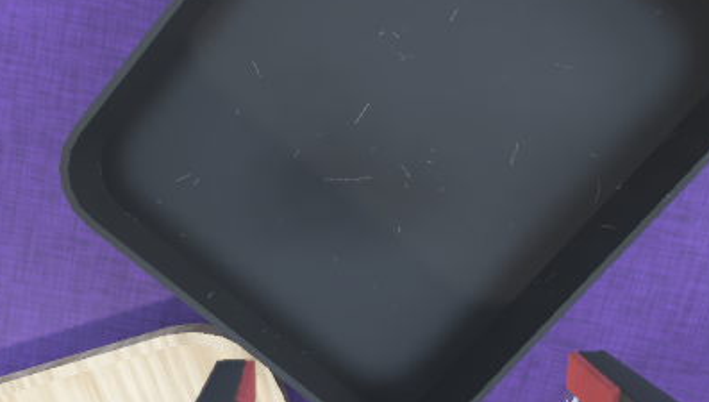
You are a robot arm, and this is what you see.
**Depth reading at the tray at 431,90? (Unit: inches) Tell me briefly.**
8.8 inches or so.

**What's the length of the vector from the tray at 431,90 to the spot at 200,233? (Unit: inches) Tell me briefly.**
Just about 4.5 inches.

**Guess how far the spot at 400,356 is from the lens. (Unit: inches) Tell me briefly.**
Approximately 9.5 inches.

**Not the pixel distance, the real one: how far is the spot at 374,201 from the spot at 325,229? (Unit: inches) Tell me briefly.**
My estimate is 0.9 inches.

